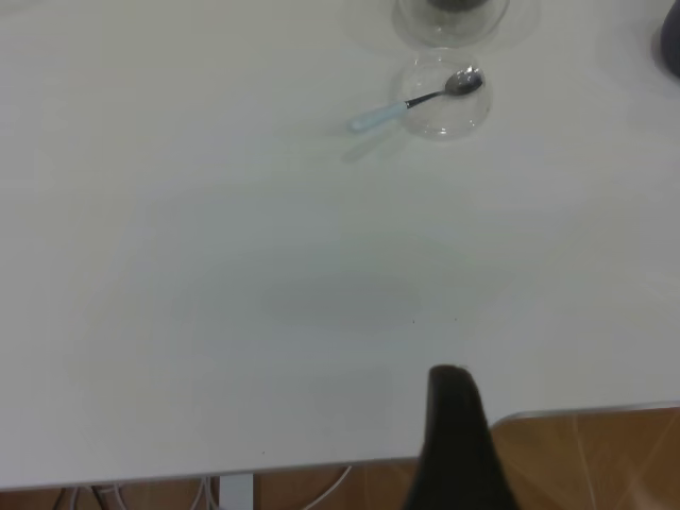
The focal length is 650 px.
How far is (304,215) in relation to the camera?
1.748 feet

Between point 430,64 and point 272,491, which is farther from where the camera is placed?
point 272,491

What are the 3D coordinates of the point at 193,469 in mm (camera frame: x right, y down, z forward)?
(-105, 142, 449)

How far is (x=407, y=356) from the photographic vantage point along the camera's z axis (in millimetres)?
481

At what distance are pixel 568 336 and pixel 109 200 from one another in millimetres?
379

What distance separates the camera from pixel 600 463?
1194mm

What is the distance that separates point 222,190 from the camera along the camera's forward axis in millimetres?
543

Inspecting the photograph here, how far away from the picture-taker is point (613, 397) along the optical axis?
18.37 inches

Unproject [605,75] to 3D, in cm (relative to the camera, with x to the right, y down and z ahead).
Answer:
(23.1, -16.8, 58.9)

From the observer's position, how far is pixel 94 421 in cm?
46.4

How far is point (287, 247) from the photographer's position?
20.47 inches

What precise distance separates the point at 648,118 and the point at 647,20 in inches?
4.55

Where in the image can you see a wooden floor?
(595, 457)

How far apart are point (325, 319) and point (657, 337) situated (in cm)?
24.5

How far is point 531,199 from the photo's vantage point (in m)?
0.536

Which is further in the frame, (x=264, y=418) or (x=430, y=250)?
(x=430, y=250)

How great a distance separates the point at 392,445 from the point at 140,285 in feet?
1.458

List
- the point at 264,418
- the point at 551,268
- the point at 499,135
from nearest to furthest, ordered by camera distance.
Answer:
the point at 264,418 < the point at 551,268 < the point at 499,135
